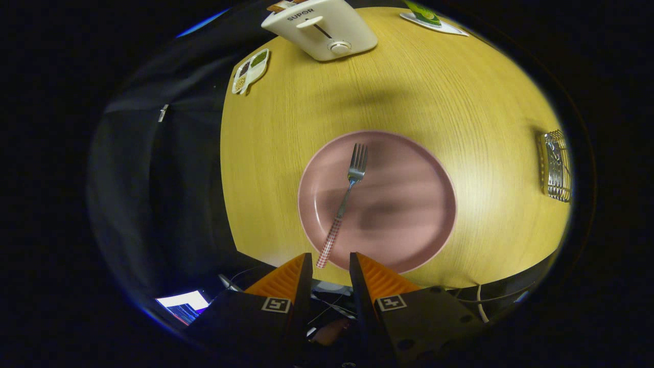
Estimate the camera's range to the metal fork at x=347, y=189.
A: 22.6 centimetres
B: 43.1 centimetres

A

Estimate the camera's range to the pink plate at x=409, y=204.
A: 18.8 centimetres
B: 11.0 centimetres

A

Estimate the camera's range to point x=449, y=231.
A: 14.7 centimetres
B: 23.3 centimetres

A

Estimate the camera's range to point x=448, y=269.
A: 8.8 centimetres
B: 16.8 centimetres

B

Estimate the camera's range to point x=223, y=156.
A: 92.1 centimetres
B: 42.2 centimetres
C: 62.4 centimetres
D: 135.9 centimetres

B

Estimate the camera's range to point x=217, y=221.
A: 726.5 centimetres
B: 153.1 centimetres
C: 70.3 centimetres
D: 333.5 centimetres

C

